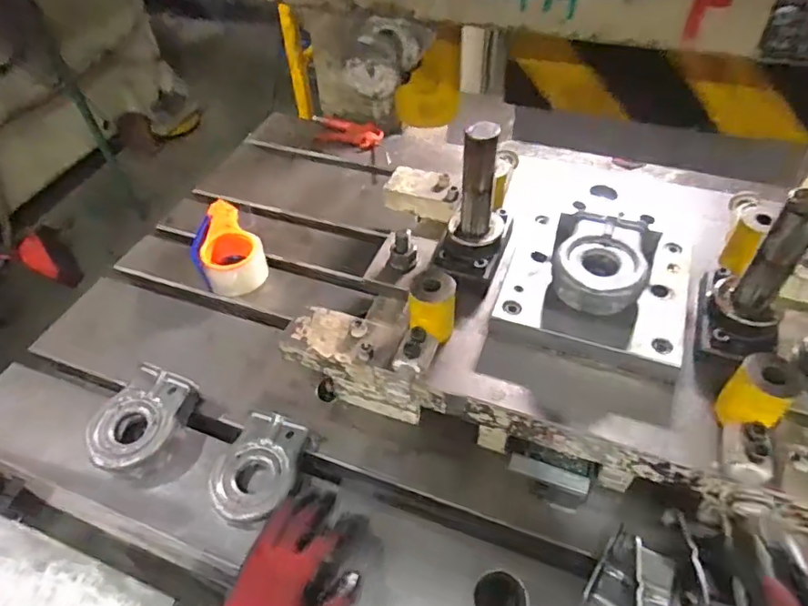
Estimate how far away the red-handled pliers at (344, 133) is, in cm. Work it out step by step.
Edges: (314, 120), (382, 130)
Physical size across the view ~ 13.7 cm
Apparent size = sqrt((382 - 314)**2 + (130 - 120)**2) = 69 px
Focal length ~ 550 px
Distance = focal length * physical size / apparent size = 550 * 13.7 / 69 = 109.2 cm
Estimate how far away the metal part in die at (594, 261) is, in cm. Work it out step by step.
Edges: (551, 267), (649, 267)
Physical size across the view ~ 11.3 cm
Apparent size = 649 - 551 = 98 px
Distance = focal length * physical size / apparent size = 550 * 11.3 / 98 = 63.4 cm
